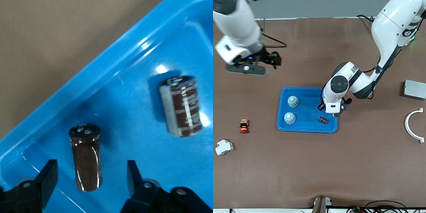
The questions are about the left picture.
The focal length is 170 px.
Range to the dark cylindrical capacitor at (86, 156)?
6.1 inches.
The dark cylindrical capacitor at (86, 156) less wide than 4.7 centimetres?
Yes.
